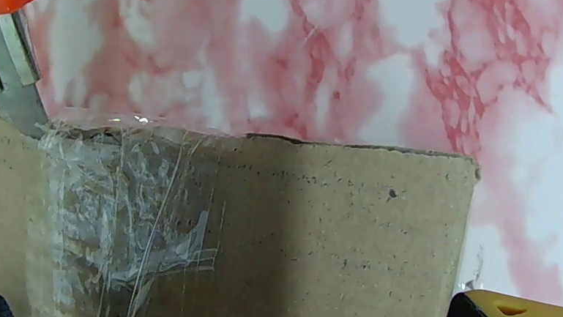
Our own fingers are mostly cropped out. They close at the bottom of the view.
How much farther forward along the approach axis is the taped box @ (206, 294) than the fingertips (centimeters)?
0.7 cm
